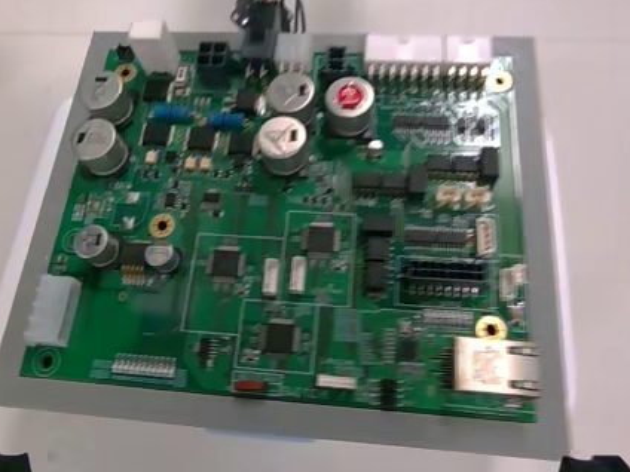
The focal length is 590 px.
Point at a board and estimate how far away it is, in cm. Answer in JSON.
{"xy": [260, 282], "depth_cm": 20.5}
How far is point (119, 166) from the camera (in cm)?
22.7
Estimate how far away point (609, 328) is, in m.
0.329
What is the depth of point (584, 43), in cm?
41.8
